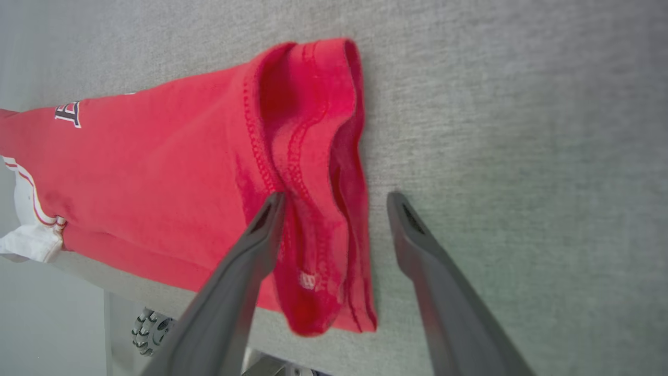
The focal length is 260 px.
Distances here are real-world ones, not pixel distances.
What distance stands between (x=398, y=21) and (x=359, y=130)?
0.04 metres

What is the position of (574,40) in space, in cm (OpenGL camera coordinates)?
(7.8, 4.6, -7.8)

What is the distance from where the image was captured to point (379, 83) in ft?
0.34

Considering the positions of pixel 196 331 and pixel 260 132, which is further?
pixel 260 132

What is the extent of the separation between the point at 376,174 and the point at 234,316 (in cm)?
7.3

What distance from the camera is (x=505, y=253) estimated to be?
92mm

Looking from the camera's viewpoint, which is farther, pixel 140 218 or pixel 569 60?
pixel 140 218

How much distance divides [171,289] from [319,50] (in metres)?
0.20

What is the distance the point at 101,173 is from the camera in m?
0.18

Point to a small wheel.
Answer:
(152,329)

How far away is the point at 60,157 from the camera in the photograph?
0.21 m

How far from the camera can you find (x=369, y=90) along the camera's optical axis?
0.11 meters

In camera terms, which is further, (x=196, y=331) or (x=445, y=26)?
(x=445, y=26)

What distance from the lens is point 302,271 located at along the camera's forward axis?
0.12 metres

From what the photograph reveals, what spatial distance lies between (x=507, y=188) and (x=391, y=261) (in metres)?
0.05

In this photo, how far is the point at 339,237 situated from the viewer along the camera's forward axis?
4.19 inches

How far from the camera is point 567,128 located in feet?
0.27

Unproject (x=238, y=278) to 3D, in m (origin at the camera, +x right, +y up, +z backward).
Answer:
(-0.025, -0.026, -0.069)
